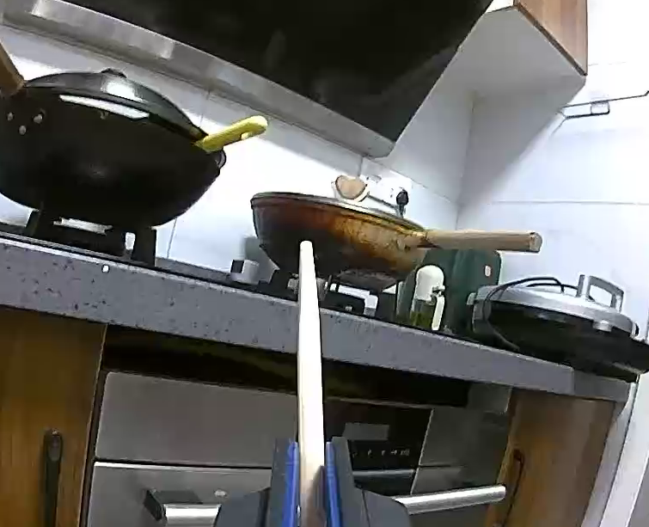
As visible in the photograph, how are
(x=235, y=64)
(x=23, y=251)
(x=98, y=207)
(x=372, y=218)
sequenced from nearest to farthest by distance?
(x=23, y=251), (x=98, y=207), (x=372, y=218), (x=235, y=64)

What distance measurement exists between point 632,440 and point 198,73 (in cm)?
115.1

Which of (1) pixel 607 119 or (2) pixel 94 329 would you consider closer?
(2) pixel 94 329

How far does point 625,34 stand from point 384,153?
0.734m

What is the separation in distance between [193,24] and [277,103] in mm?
250

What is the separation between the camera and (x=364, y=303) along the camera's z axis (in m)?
0.903

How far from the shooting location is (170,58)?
0.931 meters

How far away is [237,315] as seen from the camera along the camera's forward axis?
42.6cm

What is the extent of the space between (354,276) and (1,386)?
59.5 centimetres

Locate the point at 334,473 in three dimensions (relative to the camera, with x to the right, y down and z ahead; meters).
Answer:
(0.002, 0.043, 0.103)

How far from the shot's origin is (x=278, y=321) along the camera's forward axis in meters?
0.449

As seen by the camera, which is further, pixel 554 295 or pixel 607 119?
pixel 607 119

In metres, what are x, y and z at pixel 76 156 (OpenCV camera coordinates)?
(-0.266, -0.123, 0.522)

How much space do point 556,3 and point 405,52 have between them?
1.441 ft

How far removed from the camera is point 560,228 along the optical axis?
1214 millimetres

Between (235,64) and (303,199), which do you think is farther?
(235,64)

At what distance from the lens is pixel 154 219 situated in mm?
666

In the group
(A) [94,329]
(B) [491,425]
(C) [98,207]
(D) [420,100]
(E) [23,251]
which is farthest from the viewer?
(D) [420,100]

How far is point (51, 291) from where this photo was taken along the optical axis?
33.5cm

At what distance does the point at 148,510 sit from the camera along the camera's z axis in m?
0.403

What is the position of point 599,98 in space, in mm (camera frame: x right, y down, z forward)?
(695, -438, 1177)

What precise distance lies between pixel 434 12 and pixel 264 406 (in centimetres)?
94.9

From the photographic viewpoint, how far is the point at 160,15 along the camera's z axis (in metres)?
0.873
